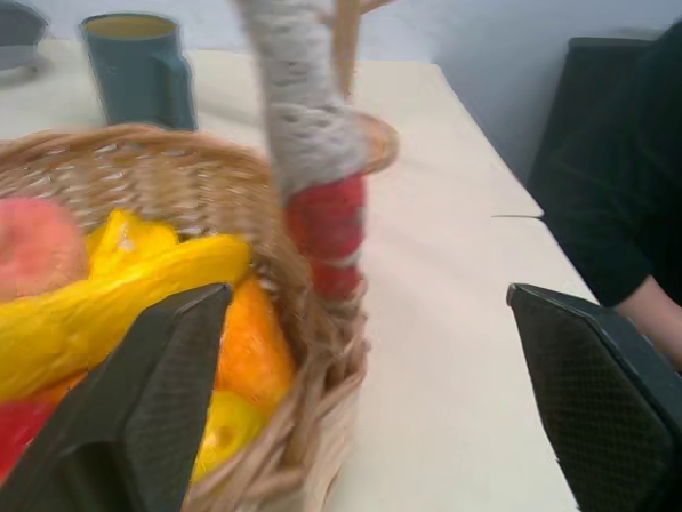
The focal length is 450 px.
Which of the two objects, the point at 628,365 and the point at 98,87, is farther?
the point at 98,87

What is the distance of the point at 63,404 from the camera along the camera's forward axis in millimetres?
60

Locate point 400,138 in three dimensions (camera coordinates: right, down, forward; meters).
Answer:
(0.062, -0.123, 0.476)

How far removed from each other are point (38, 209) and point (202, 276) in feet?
0.269

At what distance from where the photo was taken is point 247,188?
0.235 meters

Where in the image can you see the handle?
[328,234]

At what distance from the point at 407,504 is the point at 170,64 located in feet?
1.149

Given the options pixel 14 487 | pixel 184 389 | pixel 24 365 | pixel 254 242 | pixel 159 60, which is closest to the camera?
pixel 14 487

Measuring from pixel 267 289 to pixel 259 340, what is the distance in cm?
3.6

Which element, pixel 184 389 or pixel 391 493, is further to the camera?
pixel 391 493

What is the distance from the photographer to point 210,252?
0.209 metres

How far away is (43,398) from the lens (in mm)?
169

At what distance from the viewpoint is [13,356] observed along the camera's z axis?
16.2 centimetres

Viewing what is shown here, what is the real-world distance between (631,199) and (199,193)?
45.6 centimetres

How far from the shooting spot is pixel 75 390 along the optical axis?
62 millimetres

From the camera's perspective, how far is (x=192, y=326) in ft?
0.257

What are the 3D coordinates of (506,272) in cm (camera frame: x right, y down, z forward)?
(11.8, 1.2, 32.3)

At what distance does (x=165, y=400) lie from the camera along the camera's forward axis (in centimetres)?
6.6
